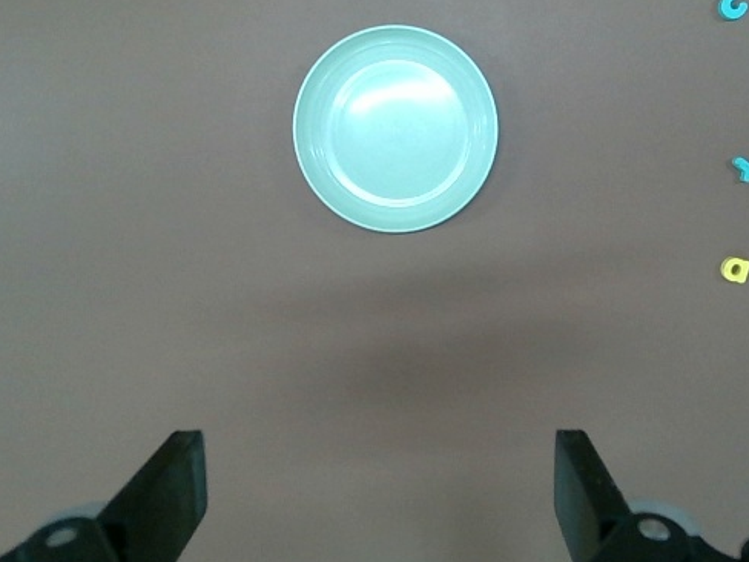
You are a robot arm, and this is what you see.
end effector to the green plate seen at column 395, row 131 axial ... 43.3 centimeters
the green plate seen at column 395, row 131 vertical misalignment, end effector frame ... 11.0 centimeters up
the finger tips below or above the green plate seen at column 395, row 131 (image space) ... below
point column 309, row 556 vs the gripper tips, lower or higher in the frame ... lower
